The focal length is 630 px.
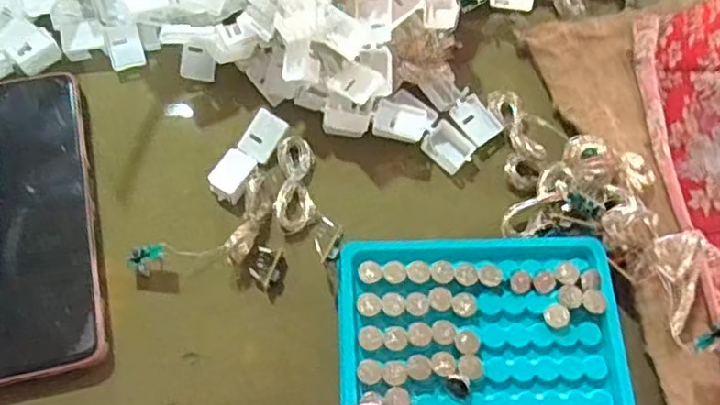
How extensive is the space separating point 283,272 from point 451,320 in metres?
0.09

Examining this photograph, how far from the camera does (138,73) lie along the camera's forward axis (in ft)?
1.21

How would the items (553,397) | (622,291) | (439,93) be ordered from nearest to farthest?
(553,397) → (622,291) → (439,93)

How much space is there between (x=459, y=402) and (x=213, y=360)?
121 mm

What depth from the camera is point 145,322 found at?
1.031 feet

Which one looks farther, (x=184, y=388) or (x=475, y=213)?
(x=475, y=213)

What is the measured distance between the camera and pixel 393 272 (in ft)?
1.00

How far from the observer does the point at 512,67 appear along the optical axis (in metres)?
0.39

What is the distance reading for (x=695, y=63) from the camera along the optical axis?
383 millimetres

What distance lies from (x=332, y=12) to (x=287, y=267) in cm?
13.5

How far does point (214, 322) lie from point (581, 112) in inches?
9.19

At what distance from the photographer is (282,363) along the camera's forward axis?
0.31m

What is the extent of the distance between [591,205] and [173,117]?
0.23 meters

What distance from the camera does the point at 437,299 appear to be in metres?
0.30

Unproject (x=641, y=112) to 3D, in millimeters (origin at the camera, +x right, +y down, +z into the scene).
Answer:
(159, -51, 366)

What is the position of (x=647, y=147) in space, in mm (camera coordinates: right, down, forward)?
(158, -30, 357)

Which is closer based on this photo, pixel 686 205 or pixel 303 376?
pixel 303 376

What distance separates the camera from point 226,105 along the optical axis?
36.6cm

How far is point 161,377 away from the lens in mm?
305

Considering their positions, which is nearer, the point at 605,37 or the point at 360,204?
the point at 360,204

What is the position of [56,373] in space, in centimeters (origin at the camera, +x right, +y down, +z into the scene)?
(-14.7, 8.3, 29.7)

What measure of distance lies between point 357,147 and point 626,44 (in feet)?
0.56

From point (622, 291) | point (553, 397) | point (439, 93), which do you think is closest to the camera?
point (553, 397)
